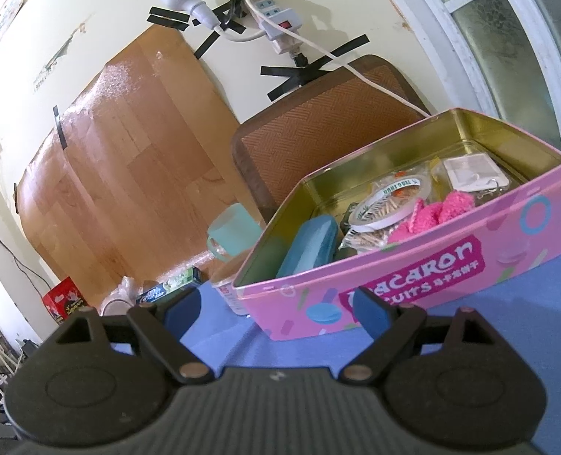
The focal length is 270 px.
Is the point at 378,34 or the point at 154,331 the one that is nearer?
the point at 154,331

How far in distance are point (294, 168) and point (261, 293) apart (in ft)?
1.037

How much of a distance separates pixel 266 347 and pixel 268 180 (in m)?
0.327

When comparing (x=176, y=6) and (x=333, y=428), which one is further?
(x=176, y=6)

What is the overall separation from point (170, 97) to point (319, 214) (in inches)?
14.61

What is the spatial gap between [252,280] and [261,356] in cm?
7.5

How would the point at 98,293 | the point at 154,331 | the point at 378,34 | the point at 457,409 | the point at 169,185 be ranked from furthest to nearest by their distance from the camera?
the point at 98,293 → the point at 169,185 → the point at 378,34 → the point at 154,331 → the point at 457,409

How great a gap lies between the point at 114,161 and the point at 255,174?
33.5 centimetres

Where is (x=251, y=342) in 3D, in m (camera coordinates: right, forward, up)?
(-0.029, 0.259, -0.116)

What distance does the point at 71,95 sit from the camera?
1.569 feet

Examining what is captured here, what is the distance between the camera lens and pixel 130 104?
0.481m

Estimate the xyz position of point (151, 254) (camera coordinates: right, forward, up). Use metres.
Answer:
(-0.309, 0.612, -0.065)

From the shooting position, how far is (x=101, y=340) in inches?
2.45

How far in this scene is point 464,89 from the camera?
0.405m

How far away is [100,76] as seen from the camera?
0.460 metres

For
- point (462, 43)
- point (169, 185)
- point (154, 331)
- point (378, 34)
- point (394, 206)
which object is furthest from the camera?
point (169, 185)

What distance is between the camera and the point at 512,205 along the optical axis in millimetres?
122

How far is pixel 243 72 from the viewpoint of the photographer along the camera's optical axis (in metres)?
0.463

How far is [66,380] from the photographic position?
41 mm

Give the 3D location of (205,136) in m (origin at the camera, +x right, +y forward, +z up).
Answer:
(-0.145, 0.506, 0.178)

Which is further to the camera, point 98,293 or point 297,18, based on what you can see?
point 98,293

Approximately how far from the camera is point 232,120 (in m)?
0.493

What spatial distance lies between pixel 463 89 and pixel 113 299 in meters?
0.857
